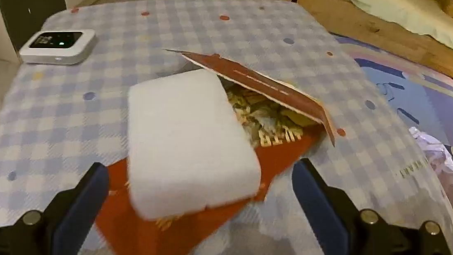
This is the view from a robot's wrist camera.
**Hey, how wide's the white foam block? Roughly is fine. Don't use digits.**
Three inches.

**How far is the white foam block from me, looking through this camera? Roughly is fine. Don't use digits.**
Five inches.

